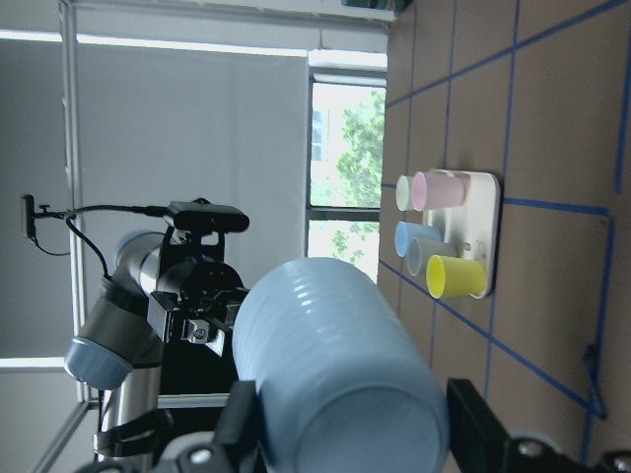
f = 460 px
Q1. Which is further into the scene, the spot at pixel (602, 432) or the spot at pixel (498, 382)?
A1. spot at pixel (498, 382)

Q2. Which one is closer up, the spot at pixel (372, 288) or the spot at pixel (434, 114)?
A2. spot at pixel (372, 288)

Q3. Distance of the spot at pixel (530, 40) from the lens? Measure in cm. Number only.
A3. 67.8

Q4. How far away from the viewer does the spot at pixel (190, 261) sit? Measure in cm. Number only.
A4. 44.5

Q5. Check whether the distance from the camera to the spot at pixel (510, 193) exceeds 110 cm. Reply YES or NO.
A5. NO

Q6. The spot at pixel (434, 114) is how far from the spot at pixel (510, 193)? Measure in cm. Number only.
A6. 37.8

